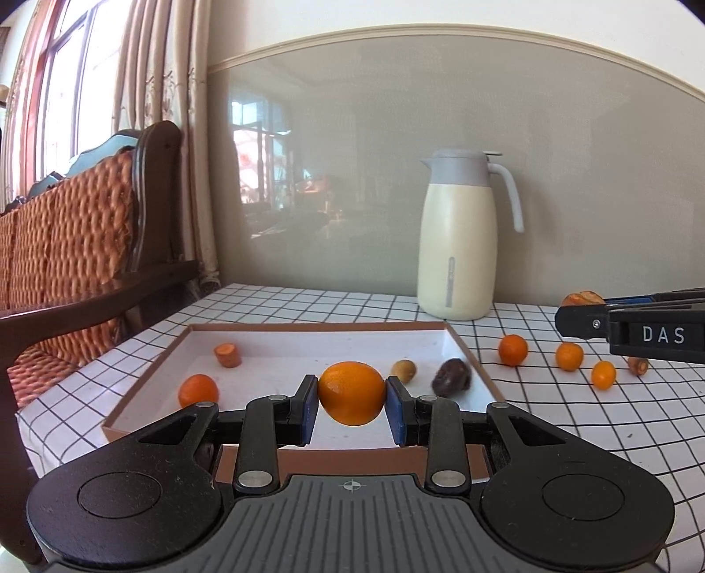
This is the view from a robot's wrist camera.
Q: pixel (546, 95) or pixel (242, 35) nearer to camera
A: pixel (546, 95)
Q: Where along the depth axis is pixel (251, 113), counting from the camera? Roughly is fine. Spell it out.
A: sixty-five centimetres
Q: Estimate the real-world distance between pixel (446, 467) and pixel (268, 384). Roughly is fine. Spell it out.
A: thirty-two centimetres
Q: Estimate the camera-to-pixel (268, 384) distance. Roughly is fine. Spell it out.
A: thirty-six centimetres
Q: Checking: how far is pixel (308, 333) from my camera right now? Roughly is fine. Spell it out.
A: forty-one centimetres
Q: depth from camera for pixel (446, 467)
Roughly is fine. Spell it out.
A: seven centimetres
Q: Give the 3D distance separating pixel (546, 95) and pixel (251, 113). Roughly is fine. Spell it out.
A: sixty-four centimetres
